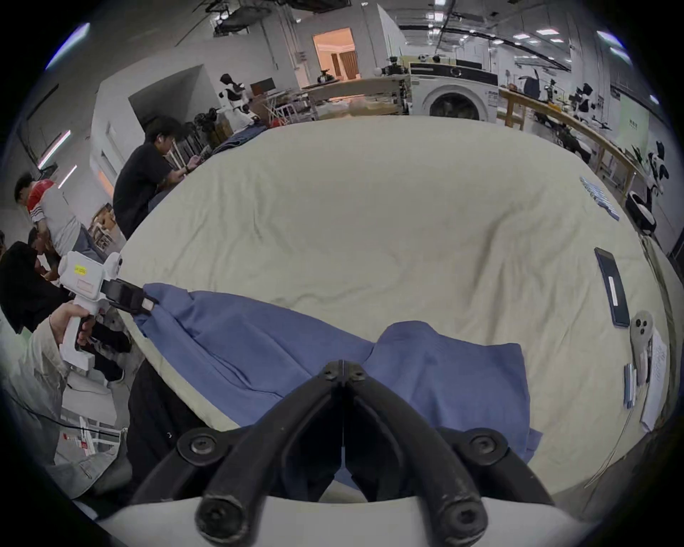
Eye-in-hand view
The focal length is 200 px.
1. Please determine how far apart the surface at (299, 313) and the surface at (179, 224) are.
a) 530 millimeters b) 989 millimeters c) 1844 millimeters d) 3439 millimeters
a) 530 millimeters
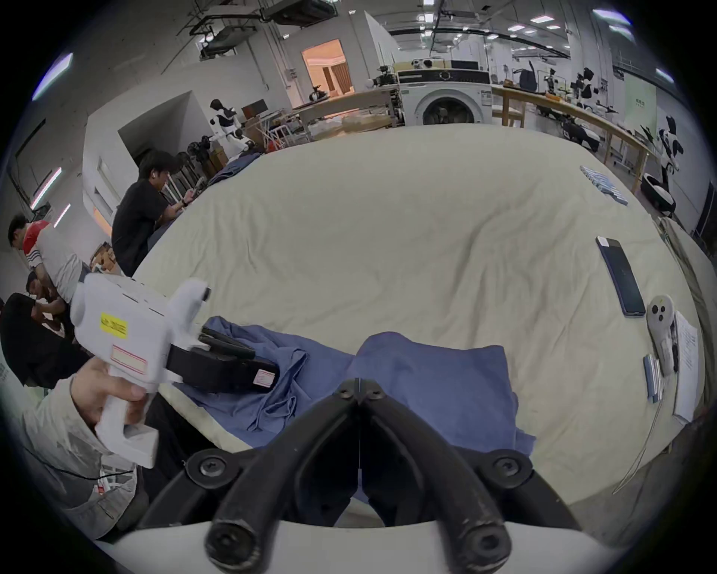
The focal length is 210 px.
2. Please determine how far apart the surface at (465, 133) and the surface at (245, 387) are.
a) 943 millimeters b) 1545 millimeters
a) 943 millimeters
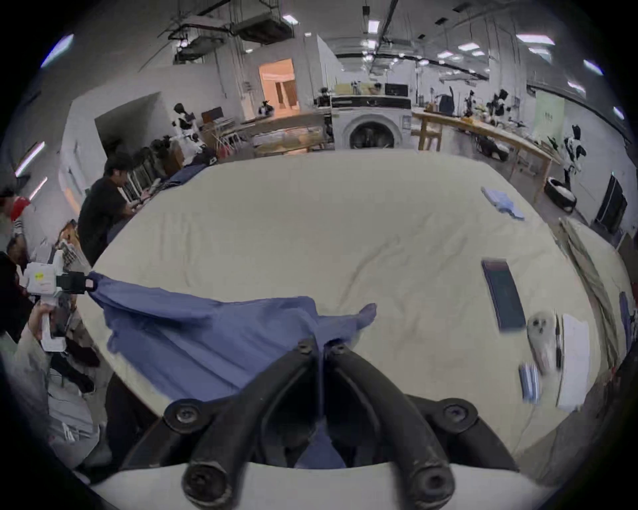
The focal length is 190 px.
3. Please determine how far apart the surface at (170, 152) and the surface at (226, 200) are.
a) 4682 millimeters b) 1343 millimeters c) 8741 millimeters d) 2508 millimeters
a) 4682 millimeters
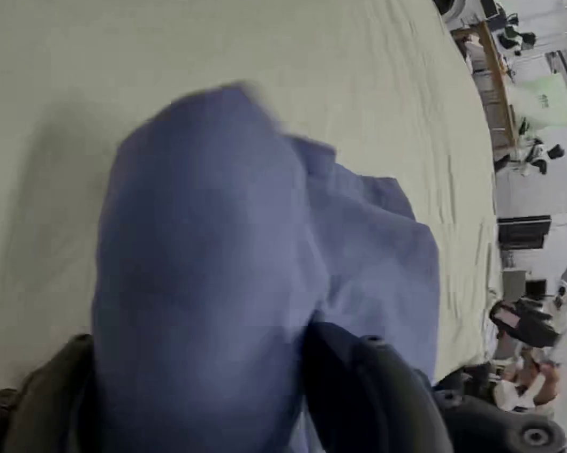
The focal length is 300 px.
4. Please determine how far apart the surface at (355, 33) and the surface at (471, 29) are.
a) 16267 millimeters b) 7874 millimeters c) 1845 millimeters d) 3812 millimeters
c) 1845 millimeters
